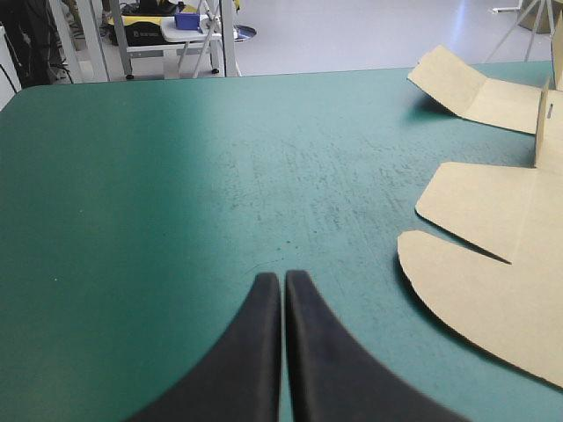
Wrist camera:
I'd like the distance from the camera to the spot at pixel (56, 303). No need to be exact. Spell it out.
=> Fourteen inches.
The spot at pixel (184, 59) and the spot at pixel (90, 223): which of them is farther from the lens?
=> The spot at pixel (184, 59).
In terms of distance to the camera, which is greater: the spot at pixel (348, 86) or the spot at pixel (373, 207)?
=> The spot at pixel (348, 86).
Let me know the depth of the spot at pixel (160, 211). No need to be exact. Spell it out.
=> Eighteen inches.
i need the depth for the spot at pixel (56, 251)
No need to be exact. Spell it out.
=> Sixteen inches.
